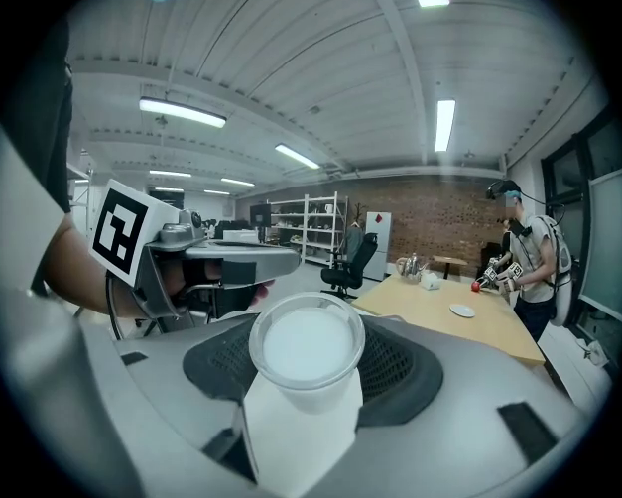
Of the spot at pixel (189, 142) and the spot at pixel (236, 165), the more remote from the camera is the spot at pixel (236, 165).
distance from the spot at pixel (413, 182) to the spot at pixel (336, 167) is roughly 193 cm
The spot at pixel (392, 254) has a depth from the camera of 336 cm.
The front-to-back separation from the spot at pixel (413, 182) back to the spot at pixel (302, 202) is 171 cm.
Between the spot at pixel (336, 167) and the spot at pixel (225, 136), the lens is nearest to the spot at pixel (225, 136).
